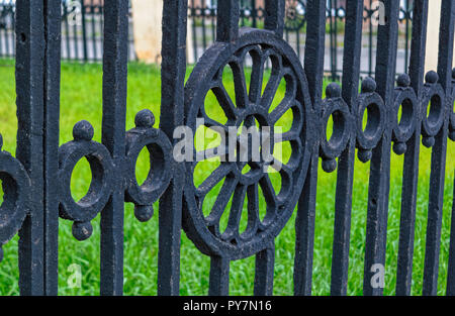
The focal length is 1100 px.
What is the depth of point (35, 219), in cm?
172.5
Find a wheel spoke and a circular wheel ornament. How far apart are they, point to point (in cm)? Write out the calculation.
Wheel spoke: pixel (235, 213), depth ~ 204.4 cm
Circular wheel ornament: pixel (248, 163), depth ~ 205.0 cm
Difference in the image plane ~ 9.7 cm
Depth difference = 205.0 - 204.4 = 0.6 cm
Distance = sqrt(difference in the image plane**2 + depth difference**2) = sqrt(9.7**2 + 0.6**2) = 9.7 cm
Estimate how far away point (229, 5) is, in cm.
194.3
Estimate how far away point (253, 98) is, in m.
2.009
